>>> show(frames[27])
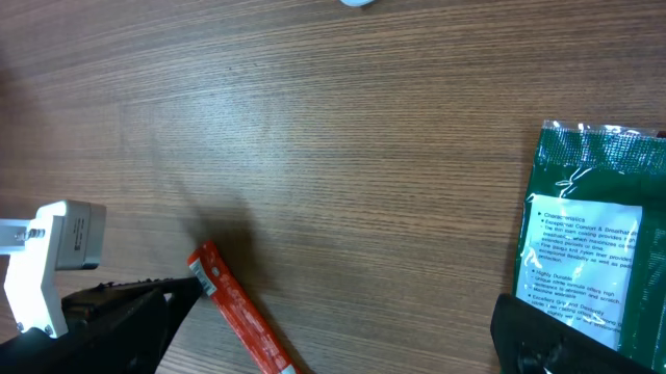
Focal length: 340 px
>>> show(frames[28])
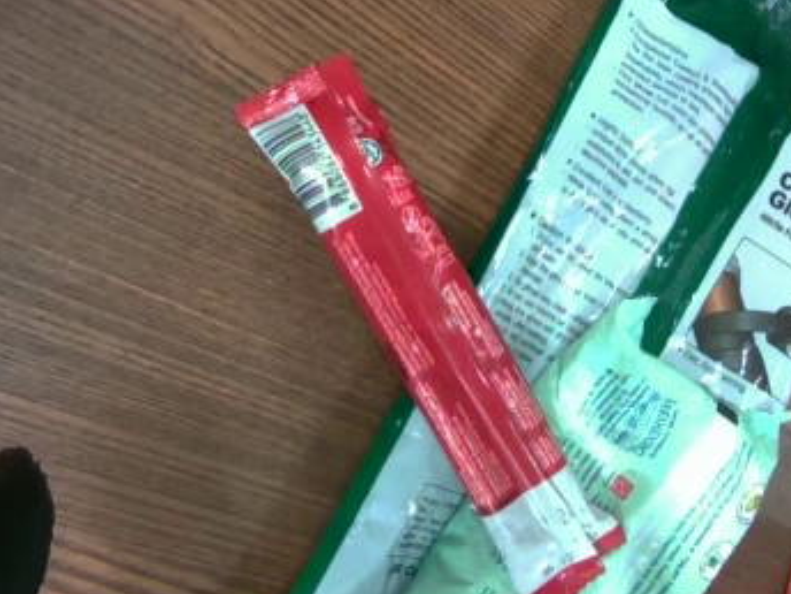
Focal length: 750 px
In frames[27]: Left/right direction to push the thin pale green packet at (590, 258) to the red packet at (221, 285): left.
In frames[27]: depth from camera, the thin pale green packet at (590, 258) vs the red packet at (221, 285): closer
